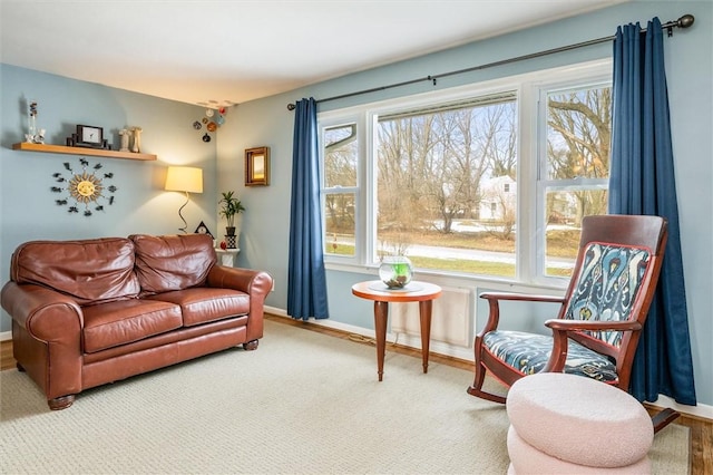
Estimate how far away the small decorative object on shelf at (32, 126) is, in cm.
392.8
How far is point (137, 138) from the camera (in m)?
4.531
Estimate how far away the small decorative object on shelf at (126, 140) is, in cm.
447.3
